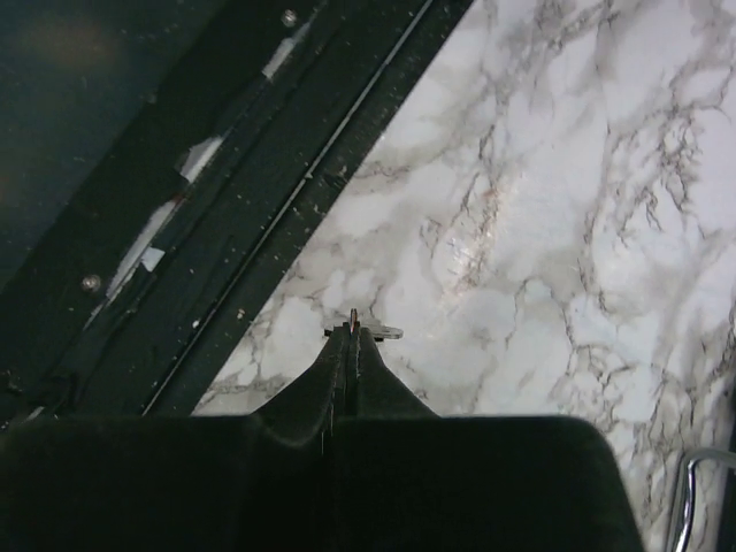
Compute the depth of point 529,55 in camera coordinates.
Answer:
Roughly 355 mm.
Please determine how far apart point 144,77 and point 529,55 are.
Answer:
The distance is about 294 mm.
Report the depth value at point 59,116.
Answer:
I'd say 318 mm.
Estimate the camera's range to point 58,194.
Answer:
Around 310 mm.
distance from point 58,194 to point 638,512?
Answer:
I'd say 460 mm.
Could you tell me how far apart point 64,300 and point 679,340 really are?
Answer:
Roughly 435 mm.
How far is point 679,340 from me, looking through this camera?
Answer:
Roughly 330 mm from the viewpoint.
